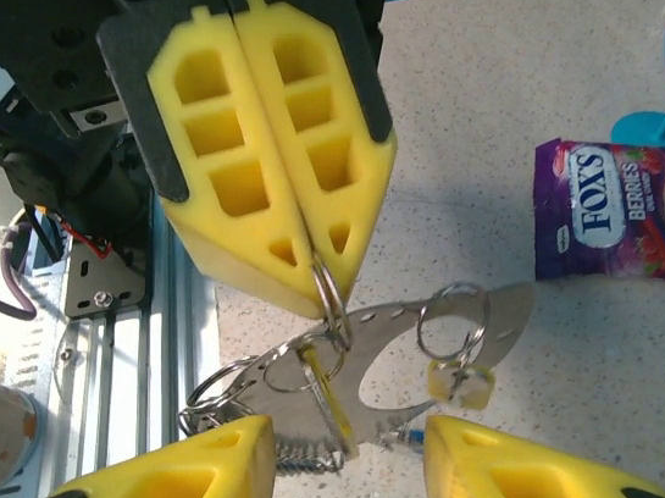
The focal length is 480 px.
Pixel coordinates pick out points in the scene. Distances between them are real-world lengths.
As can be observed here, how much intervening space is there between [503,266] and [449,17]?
32.5 cm

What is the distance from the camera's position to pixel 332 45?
102 millimetres

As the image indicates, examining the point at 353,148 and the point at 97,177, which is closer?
the point at 353,148

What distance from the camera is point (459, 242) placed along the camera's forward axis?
39.3 cm

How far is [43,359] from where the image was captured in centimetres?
37.9

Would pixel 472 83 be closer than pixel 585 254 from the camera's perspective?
No

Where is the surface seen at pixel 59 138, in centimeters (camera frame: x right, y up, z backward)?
(-18.5, 7.5, -32.6)

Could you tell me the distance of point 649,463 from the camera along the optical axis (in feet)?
0.964

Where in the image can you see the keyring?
(404, 325)

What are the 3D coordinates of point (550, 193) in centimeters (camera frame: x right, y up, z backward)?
(18.1, 4.6, -39.3)

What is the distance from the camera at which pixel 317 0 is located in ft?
0.336

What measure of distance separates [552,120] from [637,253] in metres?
0.165

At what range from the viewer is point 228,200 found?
0.100 metres

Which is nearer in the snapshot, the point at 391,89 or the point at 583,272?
the point at 583,272

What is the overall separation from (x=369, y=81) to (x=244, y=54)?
0.087 feet

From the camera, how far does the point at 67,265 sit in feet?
1.393

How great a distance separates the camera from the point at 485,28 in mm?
528

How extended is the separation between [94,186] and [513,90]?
0.392 metres
